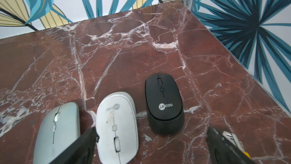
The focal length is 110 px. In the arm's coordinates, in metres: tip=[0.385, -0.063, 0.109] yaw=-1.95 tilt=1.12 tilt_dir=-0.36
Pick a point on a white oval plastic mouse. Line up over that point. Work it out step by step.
White oval plastic mouse: pixel (117, 128)
Going straight down, the gripper lands at: (154, 146)
Offset right in the image ≈ -0.051 m
Offset up in the image ≈ 0.018 m
Image right, in the arm's axes = (cos(yaw), sin(yaw)) = (cos(-1.95), sin(-1.95)) = (-0.370, -0.929)
Image up, in the arm's axes = (-sin(yaw), cos(yaw)) = (0.929, -0.370)
Move = offset right × image right + offset up × image up = -0.051 × (-0.370, -0.929) + 0.018 × (0.929, -0.370) = (0.036, 0.041) m
Target = tip + move = (0.385, -0.063) + (0.036, 0.041) = (0.421, -0.022) m
Length of the move = √(0.036² + 0.041²) = 0.055 m
Lined up before the move (within 0.02 m)? 0.055 ≥ 0.02, so no
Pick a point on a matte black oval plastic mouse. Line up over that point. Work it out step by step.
Matte black oval plastic mouse: pixel (164, 104)
Going straight down, the gripper lands at: (154, 146)
Offset right in the image ≈ 0.017 m
Offset up in the image ≈ 0.047 m
Image right, in the arm's axes = (cos(yaw), sin(yaw)) = (cos(-1.95), sin(-1.95)) = (-0.370, -0.929)
Image up, in the arm's axes = (-sin(yaw), cos(yaw)) = (0.929, -0.370)
Move = offset right × image right + offset up × image up = 0.017 × (-0.370, -0.929) + 0.047 × (0.929, -0.370) = (0.037, -0.033) m
Target = tip + move = (0.385, -0.063) + (0.037, -0.033) = (0.422, -0.096) m
Length of the move = √(0.037² + (-0.033)²) = 0.050 m
Lined up before the move (within 0.02 m)? 0.050 ≥ 0.02, so no
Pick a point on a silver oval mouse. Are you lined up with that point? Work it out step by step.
Silver oval mouse: pixel (58, 135)
Going straight down, the gripper lands at: (154, 146)
Offset right in the image ≈ -0.136 m
Offset up in the image ≈ 0.009 m
Image right, in the arm's axes = (cos(yaw), sin(yaw)) = (cos(-1.95), sin(-1.95)) = (-0.370, -0.929)
Image up, in the arm's axes = (-sin(yaw), cos(yaw)) = (0.929, -0.370)
Move = offset right × image right + offset up × image up = -0.136 × (-0.370, -0.929) + 0.009 × (0.929, -0.370) = (0.059, 0.123) m
Target = tip + move = (0.385, -0.063) + (0.059, 0.123) = (0.444, 0.060) m
Length of the move = √(0.059² + 0.123²) = 0.136 m
Lined up (within 0.02 m)? 0.136 ≥ 0.02, so no
